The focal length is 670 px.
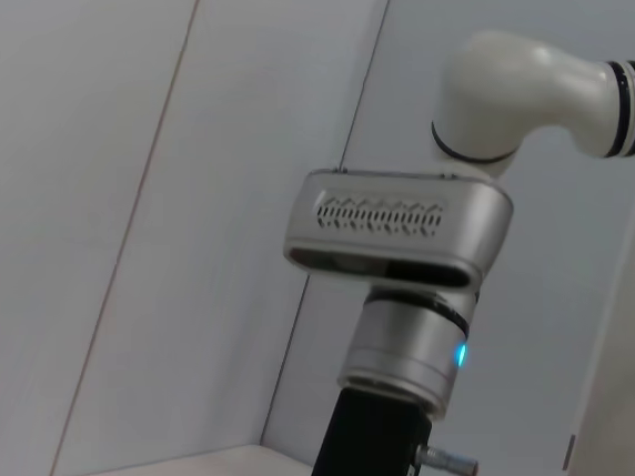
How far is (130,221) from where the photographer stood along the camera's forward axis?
628mm

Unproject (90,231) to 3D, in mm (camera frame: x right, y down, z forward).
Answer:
(-195, -6, 586)

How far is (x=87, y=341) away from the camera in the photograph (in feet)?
2.004

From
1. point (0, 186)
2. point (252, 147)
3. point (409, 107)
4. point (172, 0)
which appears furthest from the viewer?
point (409, 107)

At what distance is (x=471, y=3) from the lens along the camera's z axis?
933 millimetres

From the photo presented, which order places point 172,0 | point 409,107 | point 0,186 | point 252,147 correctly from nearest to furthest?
1. point 0,186
2. point 172,0
3. point 252,147
4. point 409,107

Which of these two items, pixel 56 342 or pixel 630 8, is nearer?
pixel 56 342

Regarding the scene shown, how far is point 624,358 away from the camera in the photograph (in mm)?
1665

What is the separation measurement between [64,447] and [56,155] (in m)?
0.266

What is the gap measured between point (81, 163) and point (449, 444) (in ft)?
1.870

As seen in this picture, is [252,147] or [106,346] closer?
[106,346]

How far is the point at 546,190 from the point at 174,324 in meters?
0.489

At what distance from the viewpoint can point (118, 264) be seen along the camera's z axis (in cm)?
62.6

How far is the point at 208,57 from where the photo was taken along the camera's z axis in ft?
2.212

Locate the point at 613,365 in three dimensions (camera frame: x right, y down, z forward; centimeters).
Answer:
(72.7, 31.5, 166.7)

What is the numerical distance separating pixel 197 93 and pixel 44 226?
210 millimetres

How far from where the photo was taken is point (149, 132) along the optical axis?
624mm

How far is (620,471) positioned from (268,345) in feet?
3.746

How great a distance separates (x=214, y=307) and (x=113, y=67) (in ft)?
1.021

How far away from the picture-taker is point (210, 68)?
68.0cm

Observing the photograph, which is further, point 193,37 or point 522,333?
point 522,333

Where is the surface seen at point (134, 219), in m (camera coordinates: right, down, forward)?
(-0.170, -0.017, 0.632)

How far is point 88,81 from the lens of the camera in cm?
55.0
